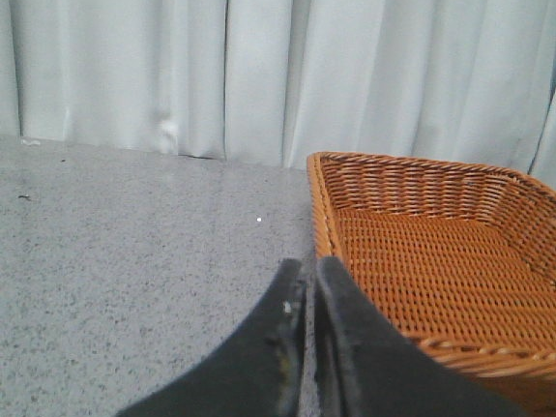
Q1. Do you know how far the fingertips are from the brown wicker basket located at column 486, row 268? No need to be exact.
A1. 34 centimetres

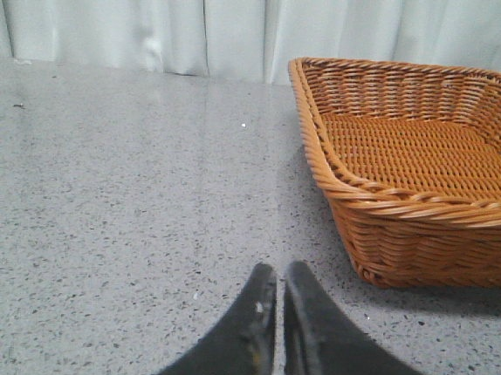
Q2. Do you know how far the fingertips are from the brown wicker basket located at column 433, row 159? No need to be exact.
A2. 31 centimetres

